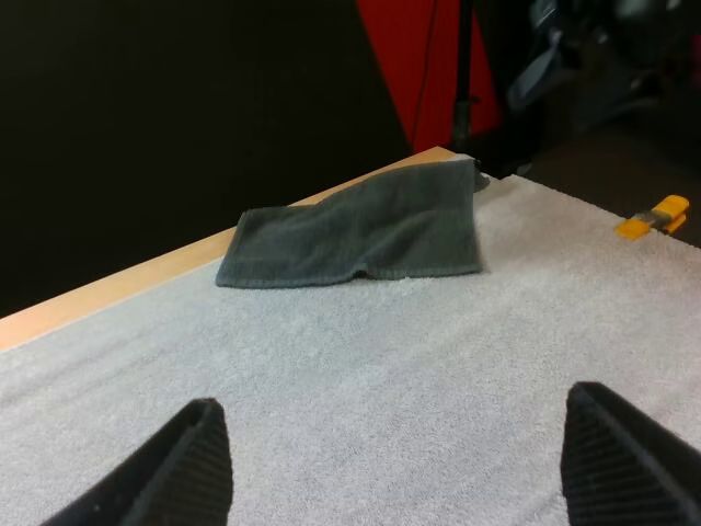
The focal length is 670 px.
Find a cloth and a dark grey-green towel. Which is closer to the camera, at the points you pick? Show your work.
Cloth: at (386, 402), depth: about 53.2 cm
Dark grey-green towel: at (402, 224), depth: about 75.9 cm
Compare the depths: 53.2 < 75.9
Closer to the camera: cloth
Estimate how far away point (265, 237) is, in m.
0.746
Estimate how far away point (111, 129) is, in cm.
96.3
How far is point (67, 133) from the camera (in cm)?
93.3
